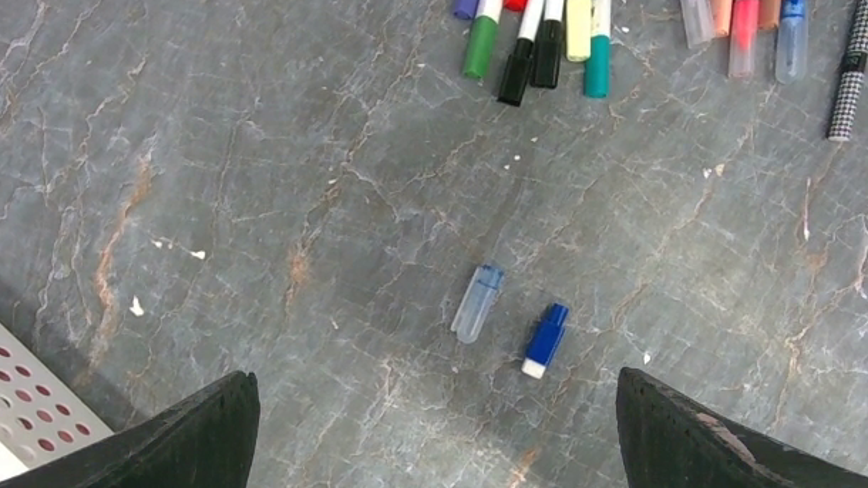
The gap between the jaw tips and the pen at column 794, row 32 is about 30.5cm.
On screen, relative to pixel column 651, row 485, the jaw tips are higher.
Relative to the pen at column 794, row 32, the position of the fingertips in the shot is lower.
